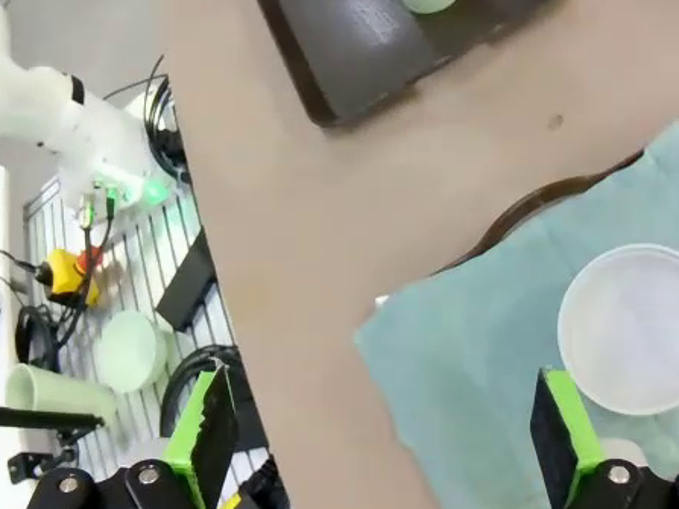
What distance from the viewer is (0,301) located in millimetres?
877

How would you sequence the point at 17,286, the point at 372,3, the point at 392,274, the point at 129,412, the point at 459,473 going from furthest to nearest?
the point at 17,286, the point at 129,412, the point at 372,3, the point at 392,274, the point at 459,473

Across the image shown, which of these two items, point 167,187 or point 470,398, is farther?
point 167,187

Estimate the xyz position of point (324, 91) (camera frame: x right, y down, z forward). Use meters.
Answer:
(-0.017, -0.166, 0.547)

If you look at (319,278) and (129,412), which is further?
(129,412)

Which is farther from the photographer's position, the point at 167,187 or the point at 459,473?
the point at 167,187

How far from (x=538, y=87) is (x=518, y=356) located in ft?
0.772

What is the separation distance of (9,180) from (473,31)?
0.971m

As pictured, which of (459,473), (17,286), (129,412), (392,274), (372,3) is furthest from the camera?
(17,286)

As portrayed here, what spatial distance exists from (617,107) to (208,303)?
561mm

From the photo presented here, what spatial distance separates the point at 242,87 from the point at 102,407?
0.483 meters

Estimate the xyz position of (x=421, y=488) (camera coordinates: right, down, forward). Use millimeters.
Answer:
(63, 187, 410)

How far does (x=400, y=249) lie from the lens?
0.472 m

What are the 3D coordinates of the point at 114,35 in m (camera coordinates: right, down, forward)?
(-1.102, -1.036, 2.371)

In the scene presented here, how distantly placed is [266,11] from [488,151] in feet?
1.054

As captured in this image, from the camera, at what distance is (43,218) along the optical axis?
977 millimetres

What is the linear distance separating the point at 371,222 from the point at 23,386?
1.766ft

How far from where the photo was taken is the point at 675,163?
1.170 feet

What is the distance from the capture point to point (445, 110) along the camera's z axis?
0.486 m

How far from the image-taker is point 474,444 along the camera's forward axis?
385 mm

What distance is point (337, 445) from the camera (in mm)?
451

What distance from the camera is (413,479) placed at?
1.362 feet

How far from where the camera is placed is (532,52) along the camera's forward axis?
46.1 centimetres
